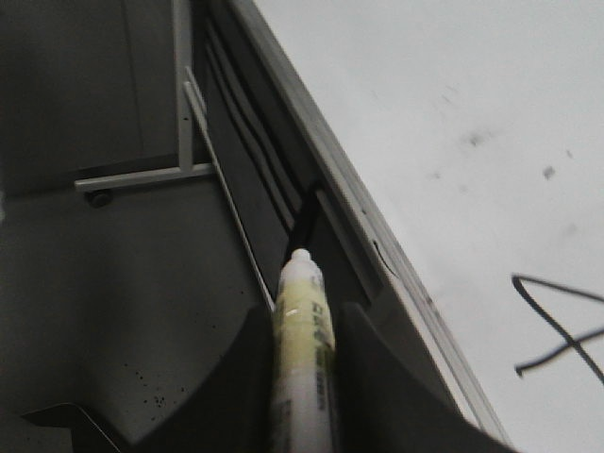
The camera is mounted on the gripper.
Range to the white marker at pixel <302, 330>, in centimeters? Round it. 10 centimeters
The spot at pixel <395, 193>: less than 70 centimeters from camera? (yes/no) Yes
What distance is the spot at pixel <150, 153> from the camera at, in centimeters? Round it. 125 centimeters
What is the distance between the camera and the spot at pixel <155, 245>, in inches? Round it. 49 inches
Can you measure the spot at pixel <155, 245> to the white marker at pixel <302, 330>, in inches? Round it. 48 inches
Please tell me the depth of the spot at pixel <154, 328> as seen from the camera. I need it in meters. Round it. 1.12 meters
